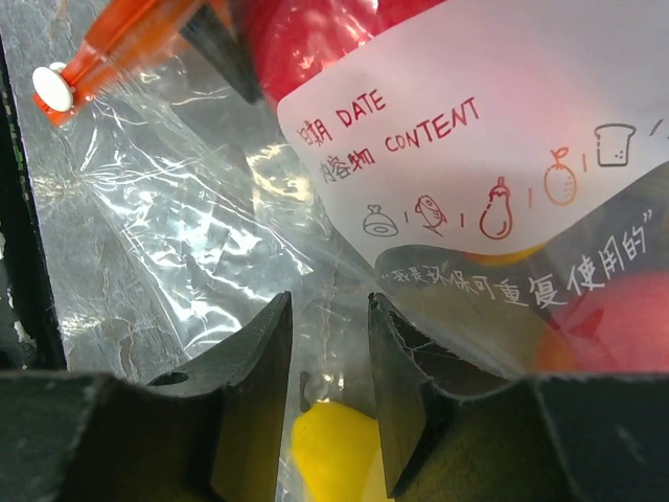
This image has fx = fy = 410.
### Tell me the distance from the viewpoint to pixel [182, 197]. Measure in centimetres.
Roughly 17.9 cm

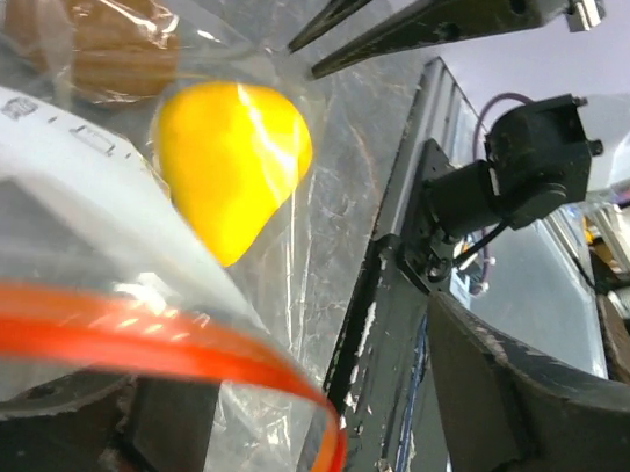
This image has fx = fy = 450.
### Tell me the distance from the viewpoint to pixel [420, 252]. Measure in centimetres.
Roughly 39.1 cm

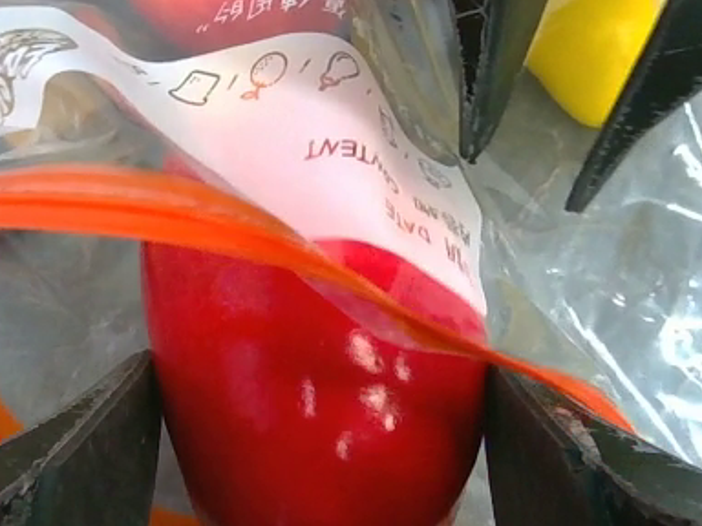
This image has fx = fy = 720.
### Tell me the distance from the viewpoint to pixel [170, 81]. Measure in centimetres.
Roughly 15.7 cm

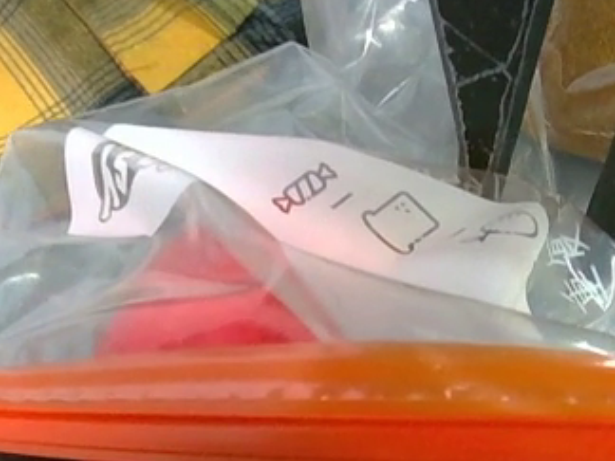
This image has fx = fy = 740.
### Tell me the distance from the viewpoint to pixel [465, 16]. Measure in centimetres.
Roughly 9.9 cm

